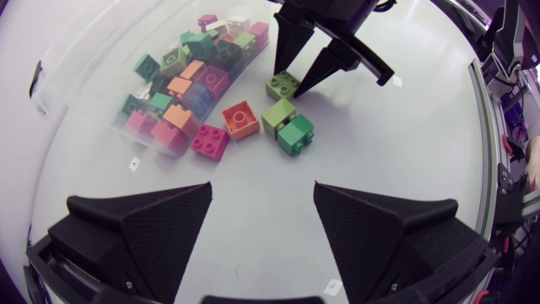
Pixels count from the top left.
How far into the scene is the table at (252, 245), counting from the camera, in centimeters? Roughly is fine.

Its depth is about 17 cm.

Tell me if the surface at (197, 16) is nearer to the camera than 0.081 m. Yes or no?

no

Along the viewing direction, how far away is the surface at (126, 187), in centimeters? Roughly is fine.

I'd estimate 21 cm.

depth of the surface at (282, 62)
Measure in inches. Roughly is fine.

Roughly 8 in.

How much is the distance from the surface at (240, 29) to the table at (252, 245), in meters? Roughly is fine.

Roughly 0.23 m.

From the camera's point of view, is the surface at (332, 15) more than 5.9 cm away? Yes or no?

yes

